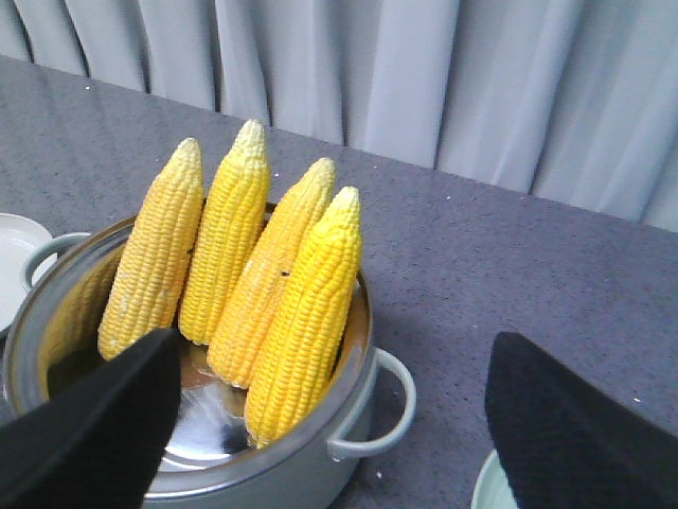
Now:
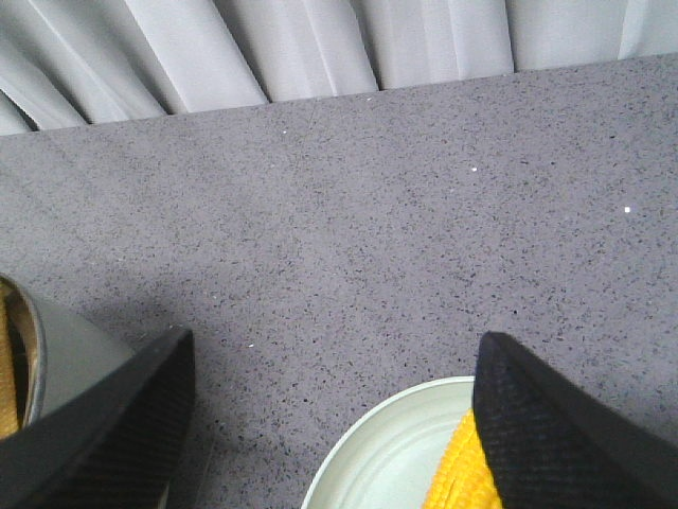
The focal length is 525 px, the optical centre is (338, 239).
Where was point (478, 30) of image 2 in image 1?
[629, 183]
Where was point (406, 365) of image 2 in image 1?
hidden
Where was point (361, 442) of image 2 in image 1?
hidden
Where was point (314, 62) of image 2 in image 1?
[489, 154]
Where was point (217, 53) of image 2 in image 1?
[423, 120]
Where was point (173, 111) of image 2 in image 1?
[350, 145]
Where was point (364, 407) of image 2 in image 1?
hidden
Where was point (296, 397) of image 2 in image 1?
[454, 392]
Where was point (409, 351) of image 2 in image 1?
hidden
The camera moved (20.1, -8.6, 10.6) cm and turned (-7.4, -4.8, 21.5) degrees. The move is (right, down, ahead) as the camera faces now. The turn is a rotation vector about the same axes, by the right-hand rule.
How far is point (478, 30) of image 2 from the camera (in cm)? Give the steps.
Same point in image 1: (629, 183)
Lens distortion: small
Without the rotation = (629, 183) rotated by (7.4, 4.8, -21.5) degrees = (642, -12)
Parallax in x = 642 - 478 = 164 px
Pixels from centre = 642 - 338 = 304 px
Depth = (focal length × move right - pixels from centre × move ahead) / parallax = (525 × 20.1 - 304 × 10.6) / 164 = (10552.5 - 3222.4) / 164 = 7330.1 / 164 = 44.7 cm
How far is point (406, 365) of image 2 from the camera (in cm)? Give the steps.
Same point in image 1: hidden, so can't triangulate
Depth by eye ≈ 35.2 cm
